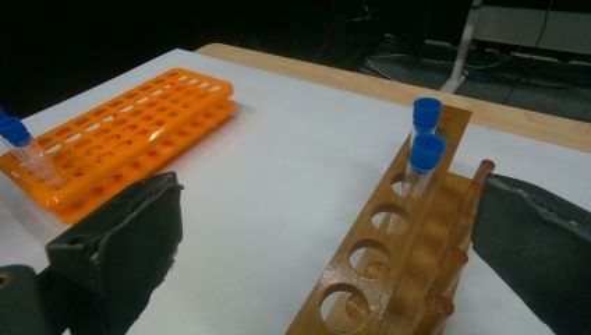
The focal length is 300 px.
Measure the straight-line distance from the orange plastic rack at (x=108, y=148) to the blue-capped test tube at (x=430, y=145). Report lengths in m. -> approx. 0.309 m
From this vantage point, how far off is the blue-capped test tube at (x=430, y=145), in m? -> approx. 0.159 m
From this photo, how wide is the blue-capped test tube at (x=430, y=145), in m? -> approx. 0.013 m
